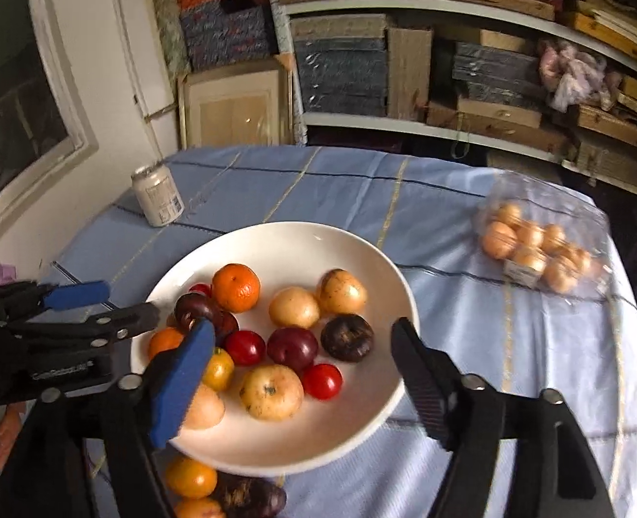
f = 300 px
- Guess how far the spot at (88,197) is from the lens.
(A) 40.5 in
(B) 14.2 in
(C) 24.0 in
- A
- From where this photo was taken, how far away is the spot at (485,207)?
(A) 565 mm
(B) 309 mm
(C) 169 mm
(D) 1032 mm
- B
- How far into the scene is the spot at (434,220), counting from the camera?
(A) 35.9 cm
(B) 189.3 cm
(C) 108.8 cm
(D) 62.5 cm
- A
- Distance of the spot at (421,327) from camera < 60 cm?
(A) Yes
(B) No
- A
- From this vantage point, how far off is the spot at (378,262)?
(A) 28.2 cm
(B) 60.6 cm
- A
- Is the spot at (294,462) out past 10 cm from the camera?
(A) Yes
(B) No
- A
